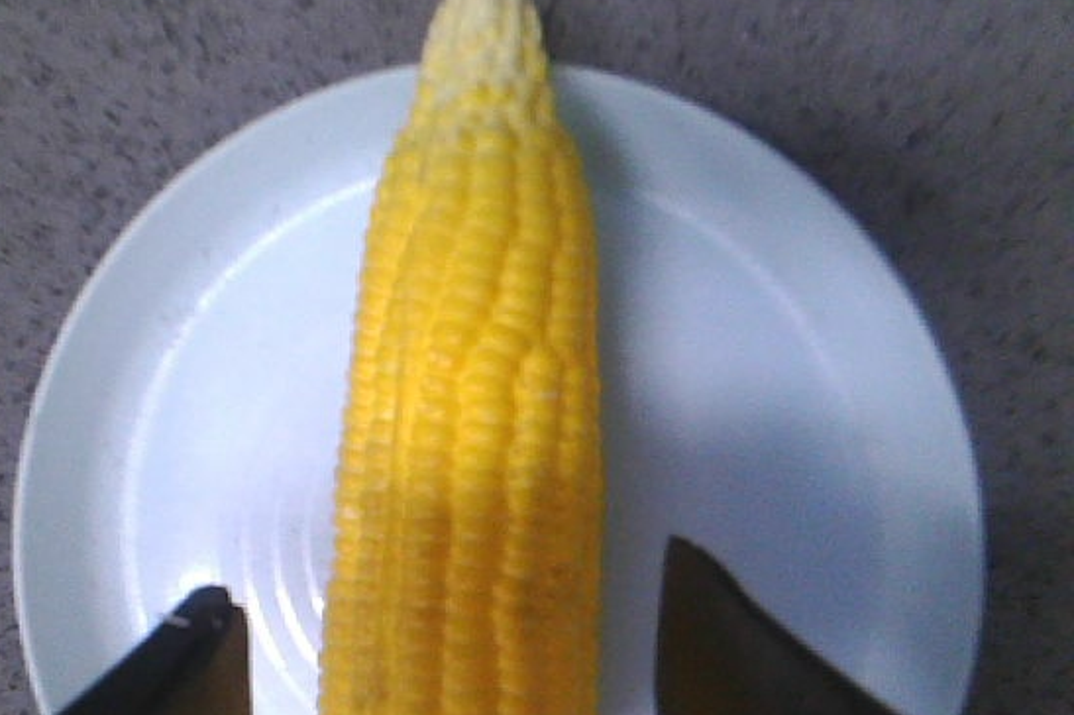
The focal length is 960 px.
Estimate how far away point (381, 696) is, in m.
0.151
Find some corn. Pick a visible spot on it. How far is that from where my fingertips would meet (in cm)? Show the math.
Where the fingertips would meet: at (464, 651), depth ≈ 11.7 cm
Corn: at (460, 619), depth ≈ 14.9 cm
Forward = object depth - fingertip depth = 14.9 - 11.7 = 3.2 cm
Right of the fingertips ≈ 0.0 cm
Down from the fingertips ≈ 0.4 cm
Total distance = √(forward² + right² + down²) = √(3.2² + 0.0² + 0.4²) = 3.2 cm
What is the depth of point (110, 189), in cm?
21.7
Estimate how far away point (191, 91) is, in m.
0.215
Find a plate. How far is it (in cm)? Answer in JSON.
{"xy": [784, 419], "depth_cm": 18.5}
